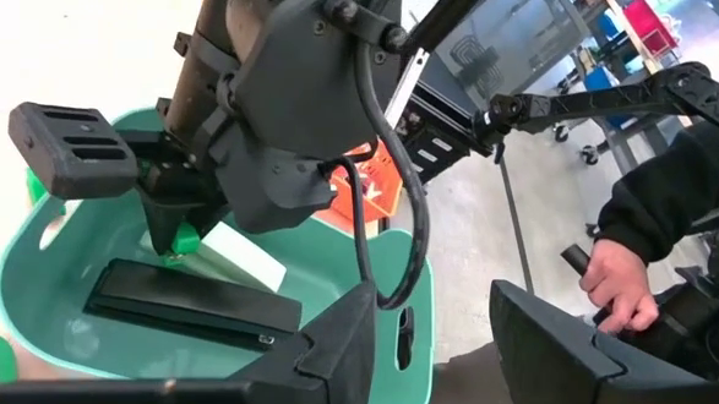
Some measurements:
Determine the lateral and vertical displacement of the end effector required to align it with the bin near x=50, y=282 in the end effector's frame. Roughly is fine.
left: 0.24 m; down: 0.07 m

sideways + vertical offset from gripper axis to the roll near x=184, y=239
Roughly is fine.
left: 0.16 m; down: 0.05 m

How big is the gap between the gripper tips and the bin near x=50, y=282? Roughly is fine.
0.28 m

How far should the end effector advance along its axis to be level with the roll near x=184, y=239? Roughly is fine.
0.16 m

